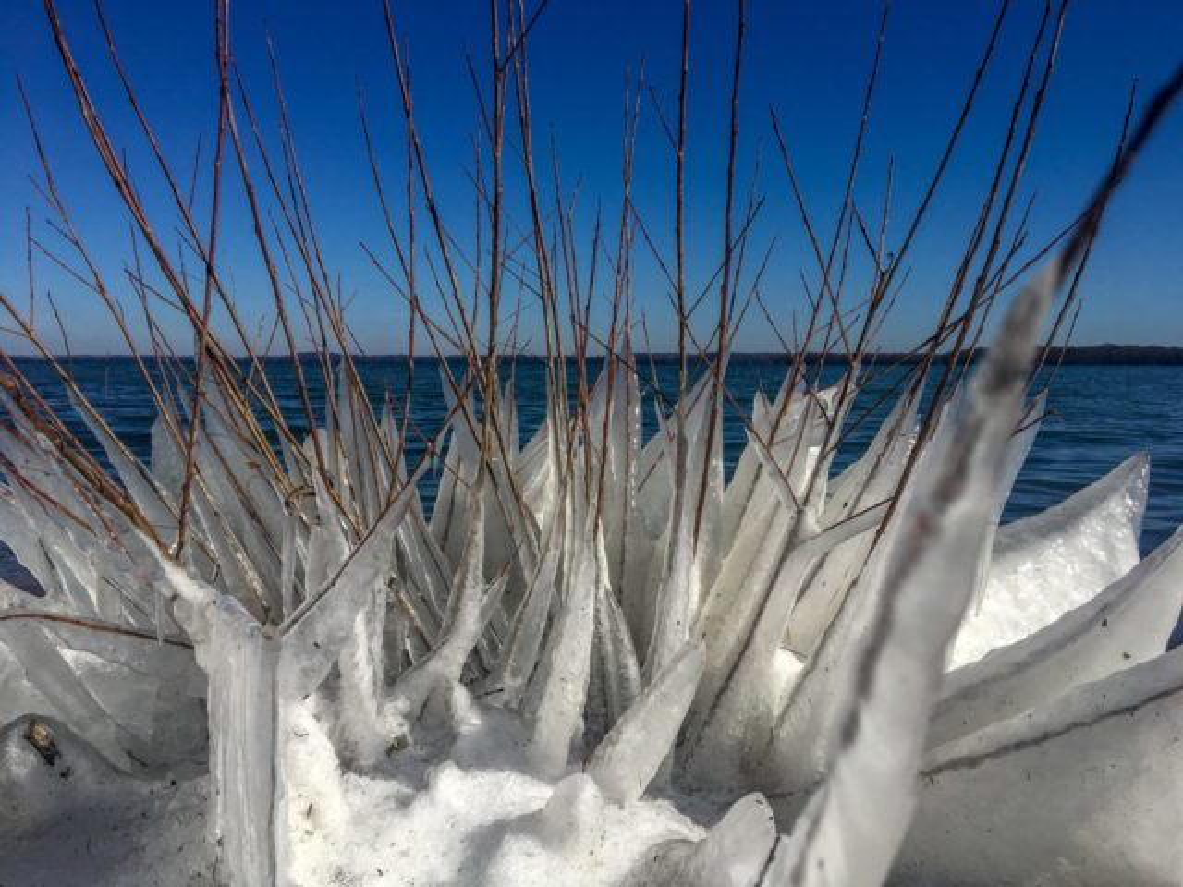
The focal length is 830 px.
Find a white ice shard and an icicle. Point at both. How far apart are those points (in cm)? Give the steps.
White ice shard: at (1058, 560), depth ≈ 134.6 cm
Icicle: at (564, 671), depth ≈ 97.1 cm
Gap in the image plane ≈ 78.9 cm
Depth gap = 134.6 − 97.1 = 37.5 cm
Total distance = √(gap in the image plane² + depth gap²) = √(78.9² + 37.5²) = 87.4 cm
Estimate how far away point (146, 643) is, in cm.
87.2
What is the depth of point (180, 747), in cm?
100.7
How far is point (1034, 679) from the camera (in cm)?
87.7
